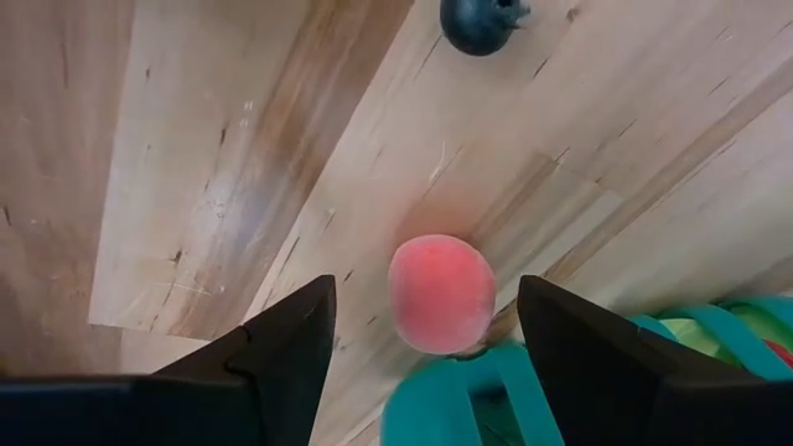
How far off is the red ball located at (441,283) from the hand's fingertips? Something like 0.3in.
